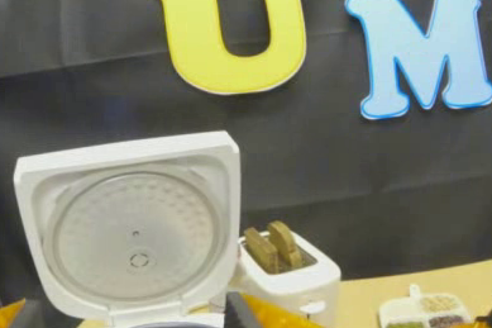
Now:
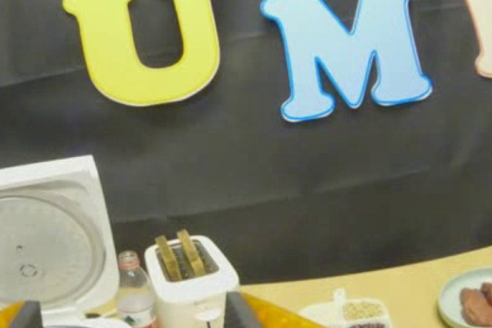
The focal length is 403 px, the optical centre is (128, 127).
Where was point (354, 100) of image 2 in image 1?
[427, 102]
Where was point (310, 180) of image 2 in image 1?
[383, 177]
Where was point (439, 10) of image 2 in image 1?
out of view
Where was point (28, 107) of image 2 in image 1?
[101, 89]
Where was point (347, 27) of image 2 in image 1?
[423, 30]
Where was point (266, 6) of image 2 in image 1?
[350, 4]
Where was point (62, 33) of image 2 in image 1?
[142, 15]
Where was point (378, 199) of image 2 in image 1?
[442, 199]
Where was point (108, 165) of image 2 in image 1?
hidden
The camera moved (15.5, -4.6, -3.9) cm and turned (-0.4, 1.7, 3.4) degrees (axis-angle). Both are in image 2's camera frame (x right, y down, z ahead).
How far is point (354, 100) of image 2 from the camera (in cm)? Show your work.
Match in image 1: (427, 102)
Lens distortion: too large to triangulate
Depth by eye ≈ 78.9 cm
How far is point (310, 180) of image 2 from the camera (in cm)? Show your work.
Match in image 1: (383, 177)
Lens distortion: too large to triangulate
Depth by eye ≈ 84.5 cm
